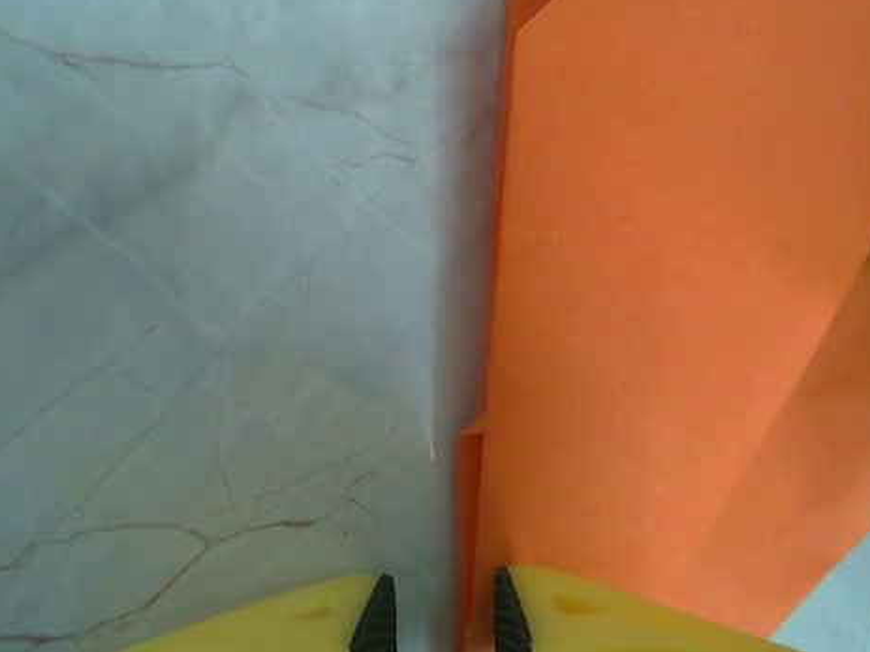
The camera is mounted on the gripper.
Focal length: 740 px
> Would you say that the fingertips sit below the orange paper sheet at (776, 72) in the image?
yes
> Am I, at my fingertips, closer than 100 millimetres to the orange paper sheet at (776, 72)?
yes
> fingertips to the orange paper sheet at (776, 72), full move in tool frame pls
41 millimetres to the right; 61 millimetres up; 25 millimetres forward
